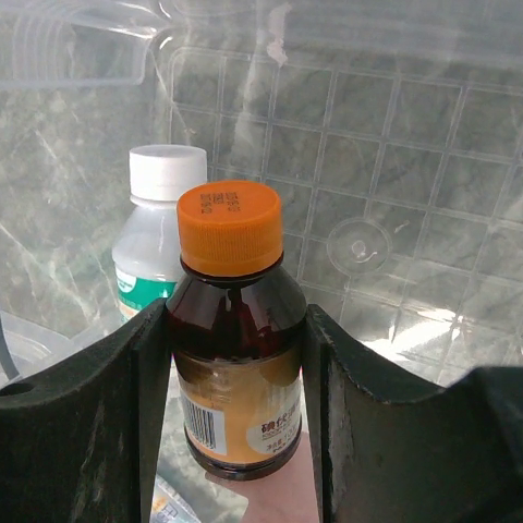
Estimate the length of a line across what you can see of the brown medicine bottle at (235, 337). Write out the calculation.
Actual span ≈ 9.9 cm
Opposite edges: (235, 181), (235, 479)
Span in pixels = 479 − 181 = 298 px
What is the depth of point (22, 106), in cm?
20.8
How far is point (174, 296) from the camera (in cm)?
12.9
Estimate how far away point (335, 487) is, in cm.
8.6
